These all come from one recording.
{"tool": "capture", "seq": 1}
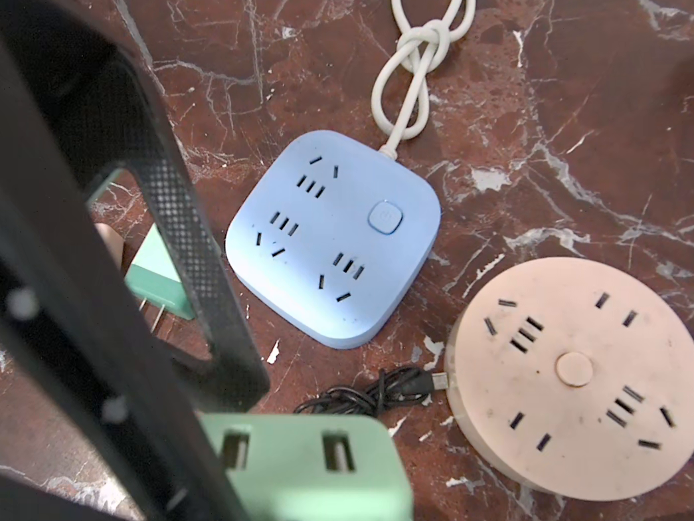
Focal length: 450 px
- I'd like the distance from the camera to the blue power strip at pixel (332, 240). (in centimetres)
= 24
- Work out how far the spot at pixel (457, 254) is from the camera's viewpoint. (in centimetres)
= 27
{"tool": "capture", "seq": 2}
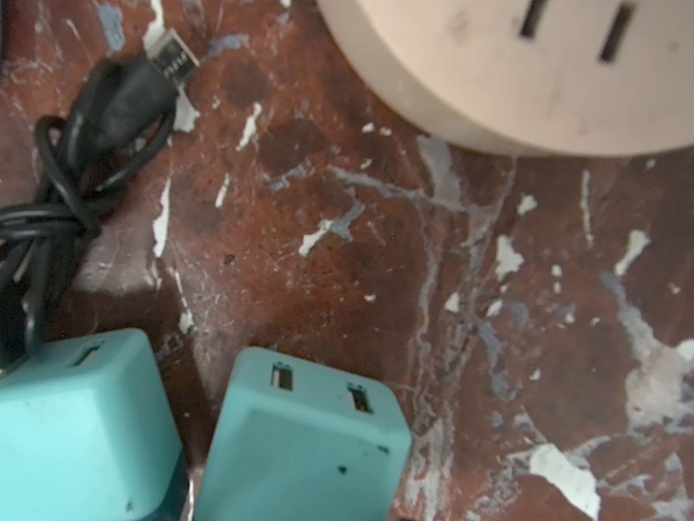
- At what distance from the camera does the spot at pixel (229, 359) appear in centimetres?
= 11
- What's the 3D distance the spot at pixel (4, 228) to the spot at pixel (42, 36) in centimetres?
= 4
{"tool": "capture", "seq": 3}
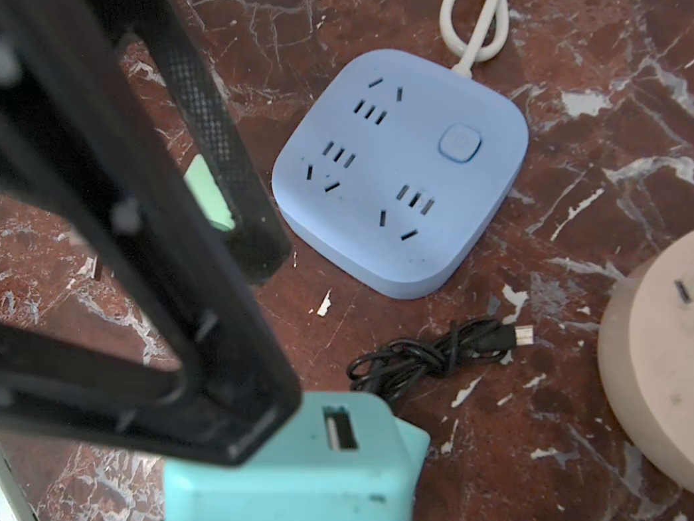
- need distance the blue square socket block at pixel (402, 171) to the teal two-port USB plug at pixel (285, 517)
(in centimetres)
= 17
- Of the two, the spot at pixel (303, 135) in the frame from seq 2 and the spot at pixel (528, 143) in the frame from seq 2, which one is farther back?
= spot at pixel (303, 135) in the frame from seq 2
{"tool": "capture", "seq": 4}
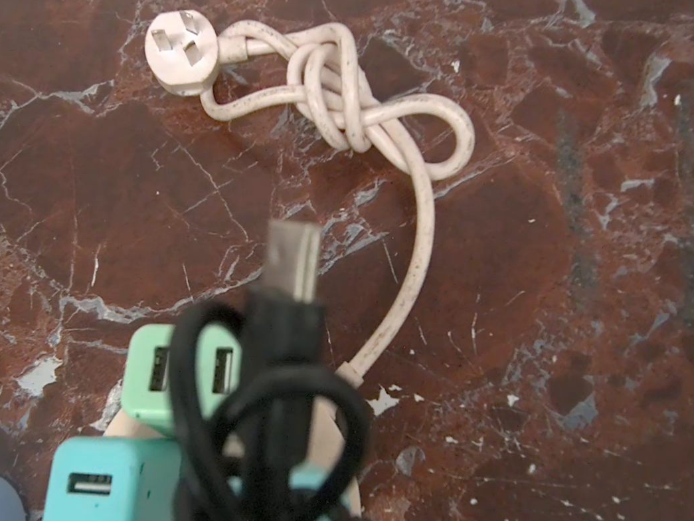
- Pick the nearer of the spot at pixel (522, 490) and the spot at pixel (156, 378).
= spot at pixel (156, 378)
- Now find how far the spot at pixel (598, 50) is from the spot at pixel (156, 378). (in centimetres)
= 26
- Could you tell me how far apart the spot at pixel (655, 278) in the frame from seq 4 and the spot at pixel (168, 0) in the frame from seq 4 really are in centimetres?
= 29
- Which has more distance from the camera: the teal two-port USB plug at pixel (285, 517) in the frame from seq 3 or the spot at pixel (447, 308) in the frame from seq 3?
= spot at pixel (447, 308) in the frame from seq 3
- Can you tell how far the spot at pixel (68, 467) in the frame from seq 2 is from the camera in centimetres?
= 8
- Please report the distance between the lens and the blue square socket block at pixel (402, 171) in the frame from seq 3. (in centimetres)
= 21
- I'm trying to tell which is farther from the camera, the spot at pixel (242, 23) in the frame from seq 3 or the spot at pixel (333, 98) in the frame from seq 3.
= spot at pixel (242, 23) in the frame from seq 3
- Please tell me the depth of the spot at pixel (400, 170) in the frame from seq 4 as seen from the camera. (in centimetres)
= 23
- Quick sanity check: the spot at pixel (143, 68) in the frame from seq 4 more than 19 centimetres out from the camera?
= Yes
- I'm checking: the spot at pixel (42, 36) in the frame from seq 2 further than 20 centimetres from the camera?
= No
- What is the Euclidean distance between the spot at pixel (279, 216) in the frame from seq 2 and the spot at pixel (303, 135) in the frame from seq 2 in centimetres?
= 2
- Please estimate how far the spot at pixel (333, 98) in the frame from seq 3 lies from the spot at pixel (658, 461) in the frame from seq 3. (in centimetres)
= 20
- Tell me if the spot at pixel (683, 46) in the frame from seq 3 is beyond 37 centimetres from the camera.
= No
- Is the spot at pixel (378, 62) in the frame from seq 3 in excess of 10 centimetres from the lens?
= Yes
